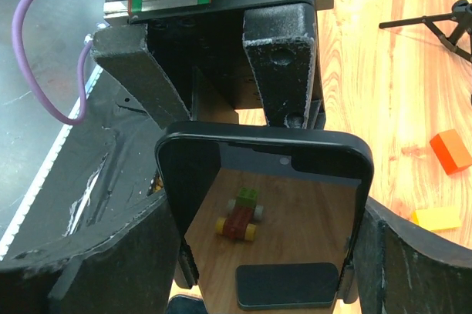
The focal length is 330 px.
Which is the closer of the two, the yellow block at (438, 218) or the phone at (268, 185)? The phone
How long is it, the orange-red block at (447, 144)? Give it in centimeters. A rough figure will do. 5 cm
